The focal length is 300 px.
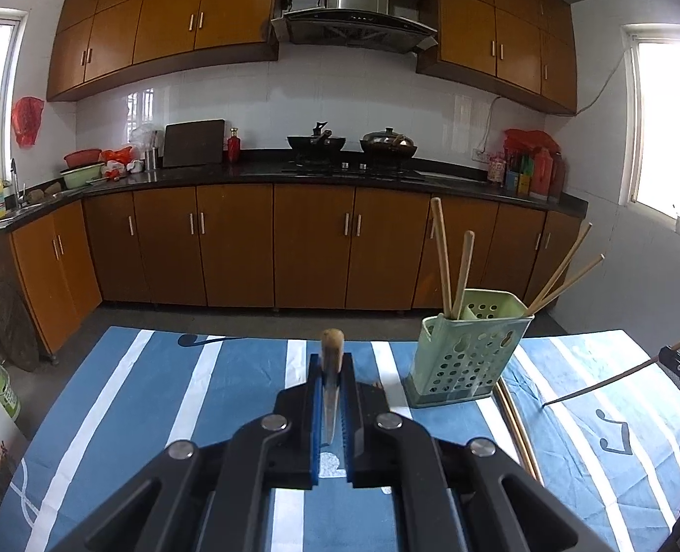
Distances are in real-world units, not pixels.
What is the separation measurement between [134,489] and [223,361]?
1.269ft

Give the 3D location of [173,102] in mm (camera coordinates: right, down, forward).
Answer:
(-1076, -1156, 1521)

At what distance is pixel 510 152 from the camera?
1.724m

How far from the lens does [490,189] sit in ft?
5.192

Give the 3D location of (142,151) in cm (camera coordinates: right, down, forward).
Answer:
(-127.7, -83.4, 154.9)

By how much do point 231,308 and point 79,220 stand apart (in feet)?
3.480

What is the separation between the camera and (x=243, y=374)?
37.9 centimetres

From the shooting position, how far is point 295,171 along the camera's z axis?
54.50 inches

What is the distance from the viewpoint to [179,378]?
1.153 feet

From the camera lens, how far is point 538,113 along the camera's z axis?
170.3cm

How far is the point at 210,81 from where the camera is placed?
150.3cm

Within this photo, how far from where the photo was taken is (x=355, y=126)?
5.647 feet

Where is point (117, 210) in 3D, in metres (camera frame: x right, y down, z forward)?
(-1.157, -0.359, 1.244)

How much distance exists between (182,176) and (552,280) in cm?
152.7

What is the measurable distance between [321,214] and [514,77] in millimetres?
1449

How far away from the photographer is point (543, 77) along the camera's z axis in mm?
1275

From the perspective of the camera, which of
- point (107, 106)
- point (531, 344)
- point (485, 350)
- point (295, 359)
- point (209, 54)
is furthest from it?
point (107, 106)

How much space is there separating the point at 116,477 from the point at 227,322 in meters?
1.365

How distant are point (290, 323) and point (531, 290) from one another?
4.972 feet

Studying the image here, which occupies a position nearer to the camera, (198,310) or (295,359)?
(295,359)

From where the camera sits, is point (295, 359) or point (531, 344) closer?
point (295, 359)

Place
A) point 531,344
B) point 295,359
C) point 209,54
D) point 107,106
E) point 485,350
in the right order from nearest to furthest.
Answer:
point 485,350, point 295,359, point 531,344, point 209,54, point 107,106

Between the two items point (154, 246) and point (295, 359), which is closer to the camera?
point (295, 359)
